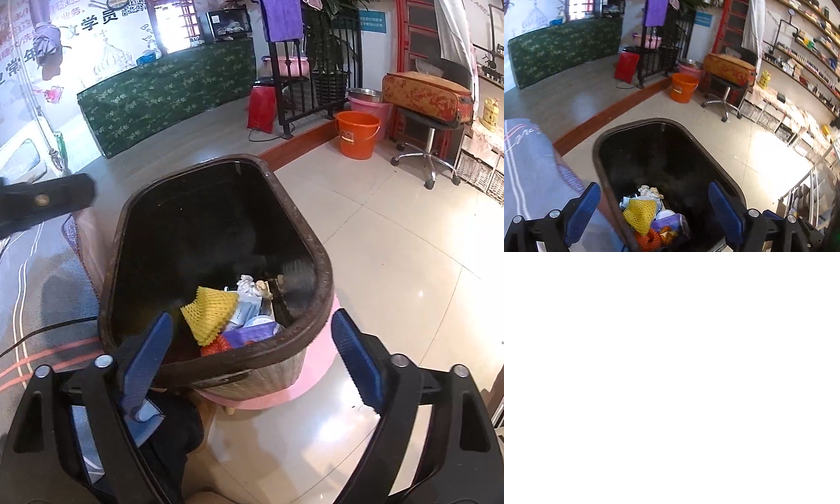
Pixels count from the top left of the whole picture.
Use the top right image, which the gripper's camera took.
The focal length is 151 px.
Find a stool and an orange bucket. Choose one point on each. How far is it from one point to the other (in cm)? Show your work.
Stool: at (726, 93), depth ≈ 144.0 cm
Orange bucket: at (683, 87), depth ≈ 141.7 cm
Offset across the image ≈ 48.1 cm
Depth offset = 144.0 - 141.7 = 2.3 cm
Straight-line distance = √(offset across the image² + depth offset²) = √(48.1² + 2.3²) = 48.2 cm
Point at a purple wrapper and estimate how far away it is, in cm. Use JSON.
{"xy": [669, 223], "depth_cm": 37.6}
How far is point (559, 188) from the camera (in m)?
0.151
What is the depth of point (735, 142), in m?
1.233
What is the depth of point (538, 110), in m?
1.037
